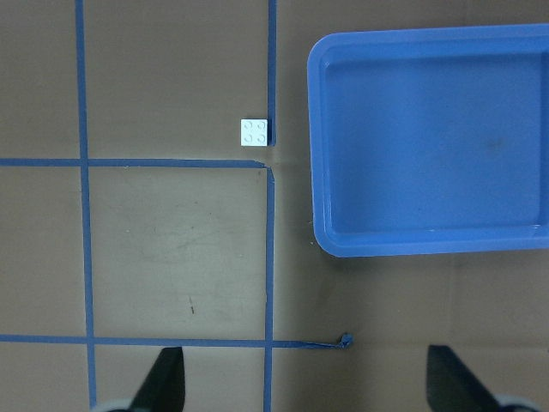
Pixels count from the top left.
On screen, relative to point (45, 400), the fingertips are higher.
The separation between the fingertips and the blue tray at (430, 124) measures 42 centimetres.
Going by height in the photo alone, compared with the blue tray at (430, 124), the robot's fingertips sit lower.
